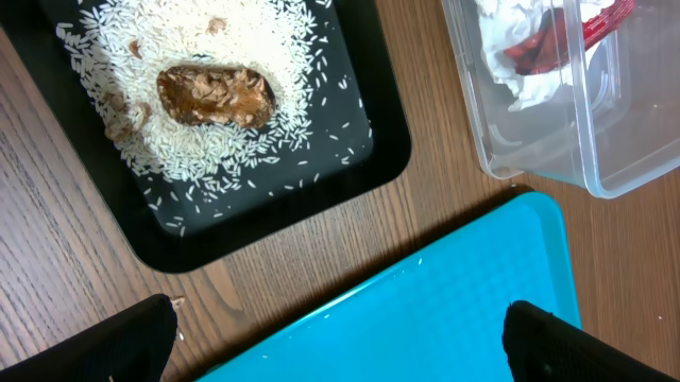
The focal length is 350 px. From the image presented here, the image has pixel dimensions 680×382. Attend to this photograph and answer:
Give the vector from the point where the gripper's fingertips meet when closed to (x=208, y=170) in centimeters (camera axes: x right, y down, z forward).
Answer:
(-9.0, -4.9, 13.8)

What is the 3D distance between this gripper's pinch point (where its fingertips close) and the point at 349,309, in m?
0.209

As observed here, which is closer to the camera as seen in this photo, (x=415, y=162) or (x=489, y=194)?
(x=415, y=162)

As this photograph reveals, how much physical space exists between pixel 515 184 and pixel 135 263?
13.01 inches

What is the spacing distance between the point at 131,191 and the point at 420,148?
21.6 cm

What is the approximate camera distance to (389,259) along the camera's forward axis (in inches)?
11.82

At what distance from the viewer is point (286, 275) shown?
0.887 ft

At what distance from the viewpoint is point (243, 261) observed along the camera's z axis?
25.7 cm

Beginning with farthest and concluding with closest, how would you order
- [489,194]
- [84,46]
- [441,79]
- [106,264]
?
1. [489,194]
2. [441,79]
3. [106,264]
4. [84,46]

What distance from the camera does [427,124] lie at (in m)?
0.289

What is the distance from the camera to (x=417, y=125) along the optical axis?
28.5 centimetres

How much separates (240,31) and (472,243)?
26.5 cm

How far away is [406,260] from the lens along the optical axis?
0.971 ft

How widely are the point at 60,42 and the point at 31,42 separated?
1.3cm

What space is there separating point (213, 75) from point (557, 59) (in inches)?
8.45

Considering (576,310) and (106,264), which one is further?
(576,310)

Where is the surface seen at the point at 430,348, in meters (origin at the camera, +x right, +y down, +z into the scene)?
(0.086, 0.152, 0.335)

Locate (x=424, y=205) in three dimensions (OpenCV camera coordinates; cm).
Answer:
(7.2, 1.1, 30.2)

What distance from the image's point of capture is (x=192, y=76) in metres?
0.202

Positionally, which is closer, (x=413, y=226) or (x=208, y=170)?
(x=208, y=170)

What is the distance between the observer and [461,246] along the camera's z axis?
1.062ft

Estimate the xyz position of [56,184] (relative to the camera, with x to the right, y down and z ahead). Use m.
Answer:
(-0.175, -0.005, 0.209)

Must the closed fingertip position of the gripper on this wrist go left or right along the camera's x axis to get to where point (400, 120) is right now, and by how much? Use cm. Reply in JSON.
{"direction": "right", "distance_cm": 4.1}

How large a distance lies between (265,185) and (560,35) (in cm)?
21.2

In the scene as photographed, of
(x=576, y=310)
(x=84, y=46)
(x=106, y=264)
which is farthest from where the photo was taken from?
(x=576, y=310)

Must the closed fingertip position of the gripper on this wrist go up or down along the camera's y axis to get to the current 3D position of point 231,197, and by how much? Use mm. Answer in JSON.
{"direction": "up", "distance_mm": 30}

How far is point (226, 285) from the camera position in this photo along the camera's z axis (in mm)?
256
